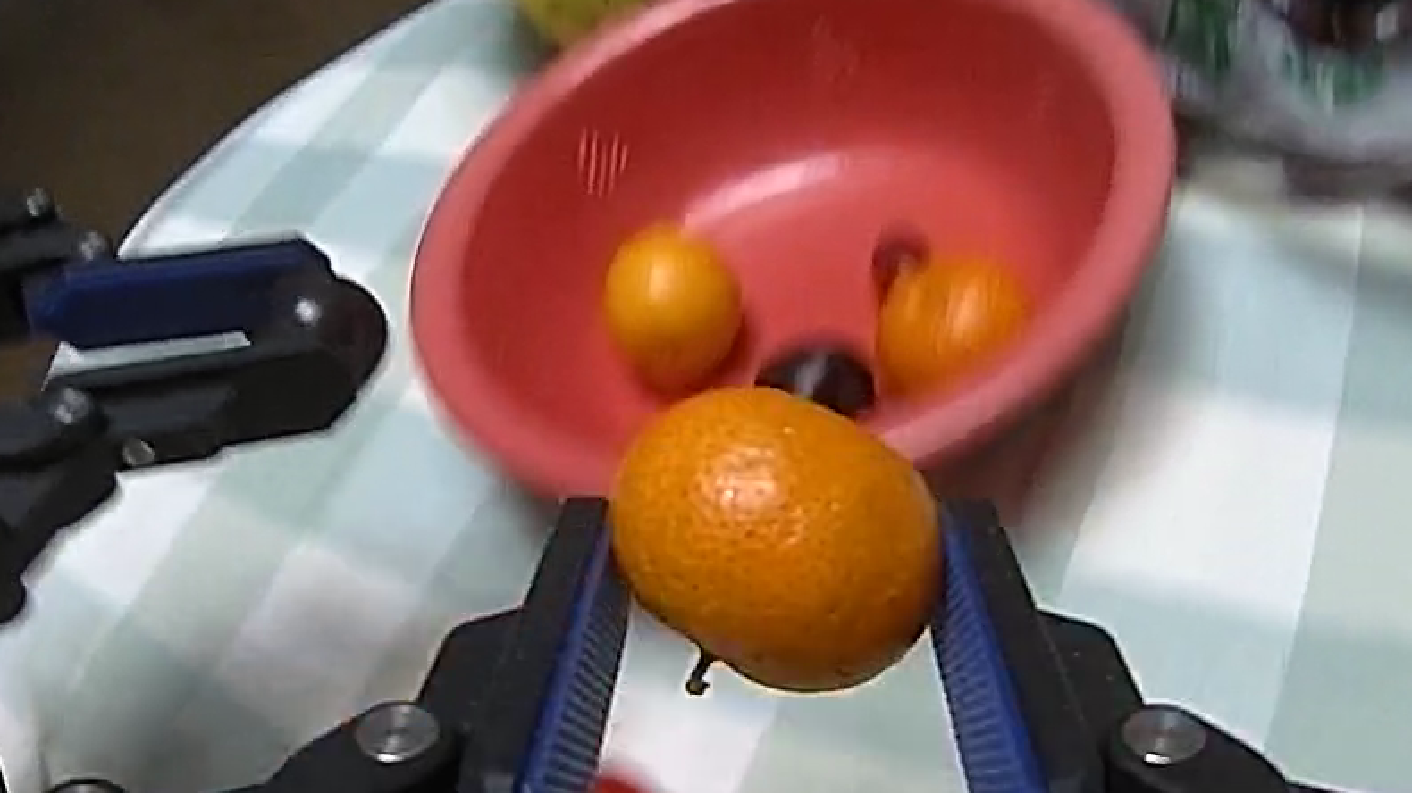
- Find a dimpled orange mandarin and give the pixel.
- x=781, y=542
